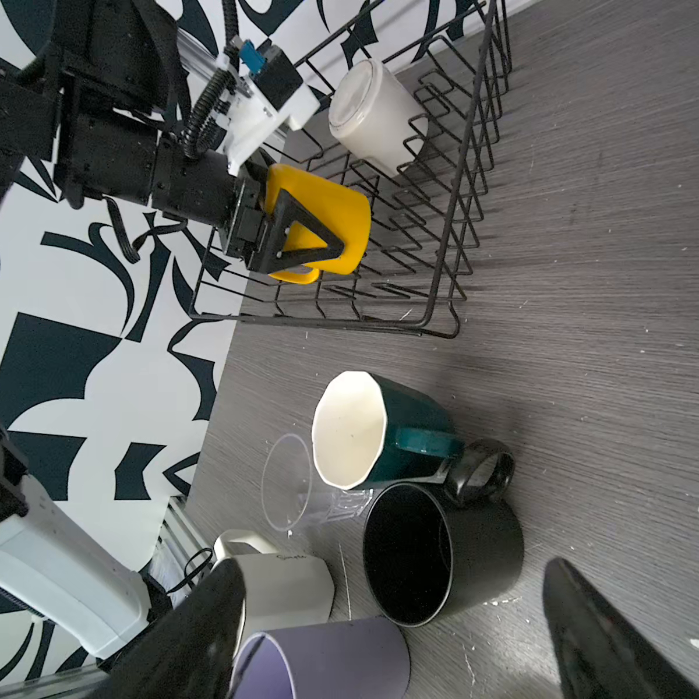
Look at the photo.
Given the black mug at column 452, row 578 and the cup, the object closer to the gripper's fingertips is the black mug.
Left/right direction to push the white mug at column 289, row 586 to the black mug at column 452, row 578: right.
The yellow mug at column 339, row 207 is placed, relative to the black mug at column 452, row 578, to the left in this shot.
